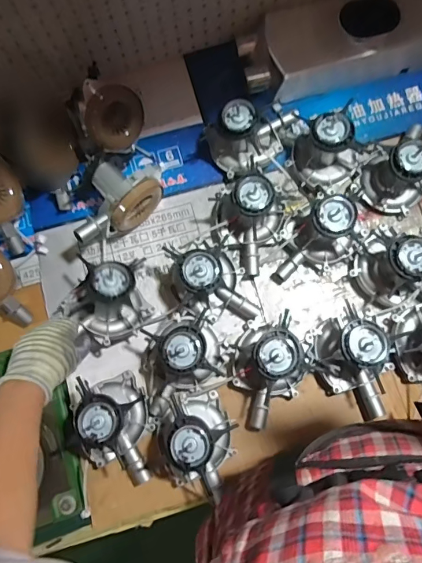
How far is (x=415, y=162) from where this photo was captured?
59.4cm

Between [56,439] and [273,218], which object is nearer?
[56,439]

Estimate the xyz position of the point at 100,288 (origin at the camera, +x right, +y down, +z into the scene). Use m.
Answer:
(-0.150, 0.009, 0.549)

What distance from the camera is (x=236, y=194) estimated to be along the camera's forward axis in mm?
588

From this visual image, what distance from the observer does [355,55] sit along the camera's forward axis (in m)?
0.693

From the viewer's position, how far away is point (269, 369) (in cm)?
54.1

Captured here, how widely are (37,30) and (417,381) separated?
781 mm

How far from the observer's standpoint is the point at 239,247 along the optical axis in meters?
0.660

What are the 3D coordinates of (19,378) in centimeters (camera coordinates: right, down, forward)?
(-22.8, 11.6, 48.2)

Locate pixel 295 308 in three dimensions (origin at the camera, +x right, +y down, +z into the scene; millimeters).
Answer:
(139, 45, 662)

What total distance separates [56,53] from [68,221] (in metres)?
0.273

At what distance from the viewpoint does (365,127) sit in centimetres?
71.5

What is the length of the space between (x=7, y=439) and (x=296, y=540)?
33.1 centimetres

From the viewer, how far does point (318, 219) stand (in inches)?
22.97

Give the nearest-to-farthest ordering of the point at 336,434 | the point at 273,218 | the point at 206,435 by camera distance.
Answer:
1. the point at 336,434
2. the point at 206,435
3. the point at 273,218

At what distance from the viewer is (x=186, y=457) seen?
1.715 ft

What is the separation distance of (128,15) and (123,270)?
16.11 inches

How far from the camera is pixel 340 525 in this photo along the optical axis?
209mm

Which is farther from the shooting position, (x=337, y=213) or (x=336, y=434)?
(x=337, y=213)

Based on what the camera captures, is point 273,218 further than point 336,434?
Yes

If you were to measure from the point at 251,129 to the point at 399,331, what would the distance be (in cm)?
38.0

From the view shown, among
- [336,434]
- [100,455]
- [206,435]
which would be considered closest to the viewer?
[336,434]

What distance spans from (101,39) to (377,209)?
20.98 inches
